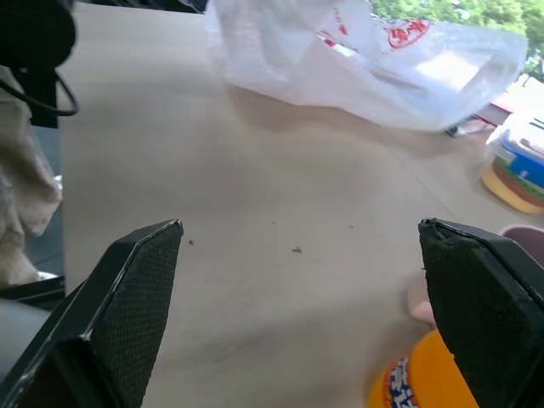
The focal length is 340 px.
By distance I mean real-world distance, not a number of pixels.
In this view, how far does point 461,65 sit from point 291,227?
0.364 m

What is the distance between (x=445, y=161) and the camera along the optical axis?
457 millimetres

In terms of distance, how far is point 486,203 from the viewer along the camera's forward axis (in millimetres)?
408

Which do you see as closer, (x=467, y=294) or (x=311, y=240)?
(x=467, y=294)

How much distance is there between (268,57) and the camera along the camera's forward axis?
39.5 centimetres

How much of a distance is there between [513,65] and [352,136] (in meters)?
0.237

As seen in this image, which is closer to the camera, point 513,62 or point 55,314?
point 55,314

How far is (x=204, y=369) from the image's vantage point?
0.202m

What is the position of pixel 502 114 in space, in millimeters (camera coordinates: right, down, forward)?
(385, -145, 545)

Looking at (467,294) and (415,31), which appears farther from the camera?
(415,31)

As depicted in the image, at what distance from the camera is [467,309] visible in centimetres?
7.4

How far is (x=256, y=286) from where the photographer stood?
252 mm

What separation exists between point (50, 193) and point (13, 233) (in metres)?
0.147

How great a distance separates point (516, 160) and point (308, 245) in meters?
0.303

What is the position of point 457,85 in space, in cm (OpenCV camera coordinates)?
(26.5, -16.4, 46.5)

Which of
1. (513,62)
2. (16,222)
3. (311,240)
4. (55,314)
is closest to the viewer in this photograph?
(55,314)

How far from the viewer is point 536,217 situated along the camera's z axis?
0.409 meters

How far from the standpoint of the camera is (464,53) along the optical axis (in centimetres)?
45.5

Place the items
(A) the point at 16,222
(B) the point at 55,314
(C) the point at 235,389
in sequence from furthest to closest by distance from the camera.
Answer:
(A) the point at 16,222 > (C) the point at 235,389 > (B) the point at 55,314

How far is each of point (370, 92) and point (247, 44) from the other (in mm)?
172

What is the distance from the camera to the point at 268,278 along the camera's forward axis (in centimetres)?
26.0

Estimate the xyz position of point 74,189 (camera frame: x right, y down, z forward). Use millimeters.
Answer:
(-167, -11, 282)

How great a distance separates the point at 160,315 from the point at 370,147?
0.404 metres
